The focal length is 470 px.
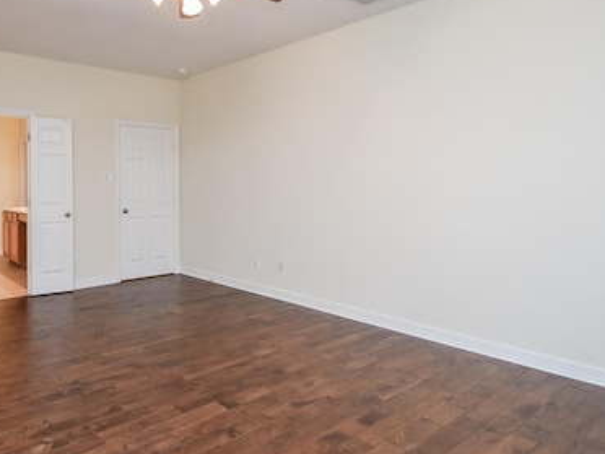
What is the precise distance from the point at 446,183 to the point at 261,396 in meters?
2.26

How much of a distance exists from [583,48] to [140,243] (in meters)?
5.24

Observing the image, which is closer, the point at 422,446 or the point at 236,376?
the point at 422,446

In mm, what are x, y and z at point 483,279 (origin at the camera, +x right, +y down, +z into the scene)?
(1369, 389, 3924)

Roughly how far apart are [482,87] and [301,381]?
2.59 metres

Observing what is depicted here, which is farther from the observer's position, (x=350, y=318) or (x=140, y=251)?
(x=140, y=251)

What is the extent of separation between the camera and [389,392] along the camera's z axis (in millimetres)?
3189

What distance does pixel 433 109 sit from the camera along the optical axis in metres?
4.06

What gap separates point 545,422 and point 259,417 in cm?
161

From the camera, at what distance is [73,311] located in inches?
183

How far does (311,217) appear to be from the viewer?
16.6 ft

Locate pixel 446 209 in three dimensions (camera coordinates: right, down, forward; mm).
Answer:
(1146, -160, 4058)

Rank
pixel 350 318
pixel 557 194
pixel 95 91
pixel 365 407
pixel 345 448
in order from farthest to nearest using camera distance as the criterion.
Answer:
pixel 95 91
pixel 350 318
pixel 557 194
pixel 365 407
pixel 345 448

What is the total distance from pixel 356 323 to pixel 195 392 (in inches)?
79.8

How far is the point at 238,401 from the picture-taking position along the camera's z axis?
9.59 ft

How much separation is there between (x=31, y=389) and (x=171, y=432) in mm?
1100

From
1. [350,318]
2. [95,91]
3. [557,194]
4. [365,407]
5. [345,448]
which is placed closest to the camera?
[345,448]

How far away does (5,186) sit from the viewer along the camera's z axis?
787 cm

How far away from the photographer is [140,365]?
3.38 meters

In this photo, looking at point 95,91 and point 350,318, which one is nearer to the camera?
point 350,318

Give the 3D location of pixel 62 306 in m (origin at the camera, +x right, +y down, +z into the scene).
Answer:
(-2.60, 0.86, 4.81)

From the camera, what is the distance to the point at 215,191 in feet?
20.1

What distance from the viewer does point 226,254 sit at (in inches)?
238
